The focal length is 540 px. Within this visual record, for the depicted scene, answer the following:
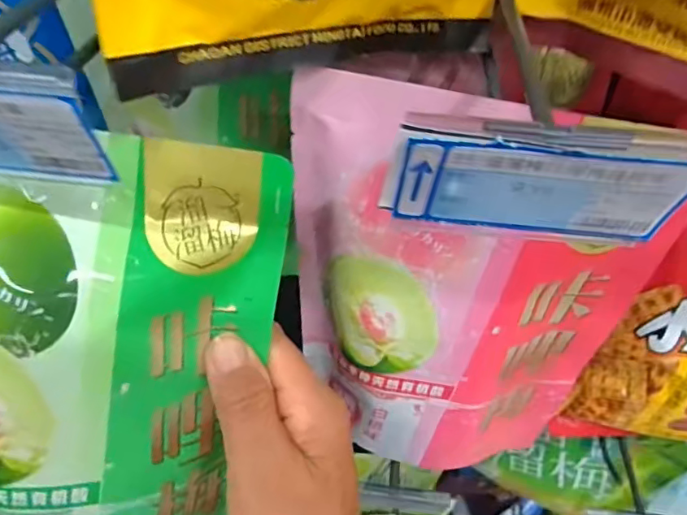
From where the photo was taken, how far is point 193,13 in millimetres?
180

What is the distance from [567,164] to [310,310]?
0.649ft

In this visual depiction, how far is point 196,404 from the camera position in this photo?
25.6 cm

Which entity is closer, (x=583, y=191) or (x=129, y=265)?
(x=583, y=191)

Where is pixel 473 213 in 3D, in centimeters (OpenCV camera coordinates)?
(4.1, -1.4, 16.9)

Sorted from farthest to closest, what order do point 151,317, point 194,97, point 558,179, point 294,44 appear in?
point 194,97 > point 151,317 > point 294,44 > point 558,179

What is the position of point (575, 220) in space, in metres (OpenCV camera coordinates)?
(0.074, -0.012, 0.168)

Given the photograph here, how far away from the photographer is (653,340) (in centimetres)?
29.8

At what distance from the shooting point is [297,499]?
22.8 cm

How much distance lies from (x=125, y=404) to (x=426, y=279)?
0.149 m

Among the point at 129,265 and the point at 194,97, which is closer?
the point at 129,265

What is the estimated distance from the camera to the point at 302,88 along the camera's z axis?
0.756 ft

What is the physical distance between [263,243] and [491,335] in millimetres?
125

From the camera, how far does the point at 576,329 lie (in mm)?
277

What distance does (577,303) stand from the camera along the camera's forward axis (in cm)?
26.5

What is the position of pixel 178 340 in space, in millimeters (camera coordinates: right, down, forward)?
(-73, 37, 241)

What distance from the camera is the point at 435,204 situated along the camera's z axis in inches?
6.59

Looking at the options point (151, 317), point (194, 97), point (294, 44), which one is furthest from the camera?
point (194, 97)

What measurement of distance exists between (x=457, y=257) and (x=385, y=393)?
105 mm

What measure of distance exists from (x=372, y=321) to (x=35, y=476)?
17.0 cm

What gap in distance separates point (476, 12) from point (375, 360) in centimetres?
18.5

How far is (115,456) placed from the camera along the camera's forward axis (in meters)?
0.246

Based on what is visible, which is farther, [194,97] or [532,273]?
[194,97]
